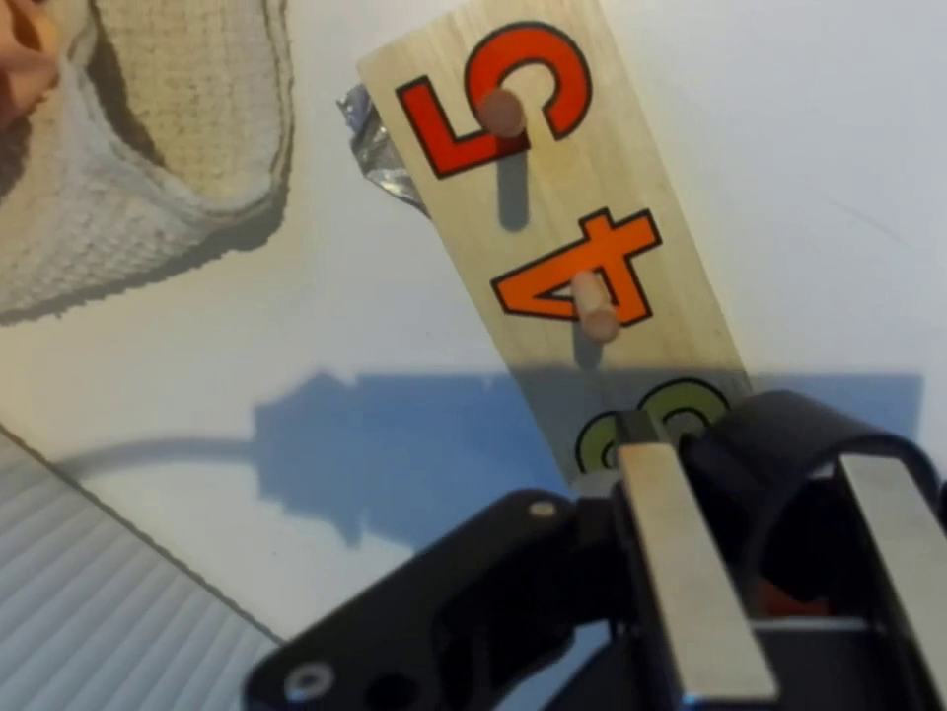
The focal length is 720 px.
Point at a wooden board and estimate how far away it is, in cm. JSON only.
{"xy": [551, 203], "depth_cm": 16.5}
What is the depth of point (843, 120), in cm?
17.3
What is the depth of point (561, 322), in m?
0.174
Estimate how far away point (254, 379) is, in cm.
19.4
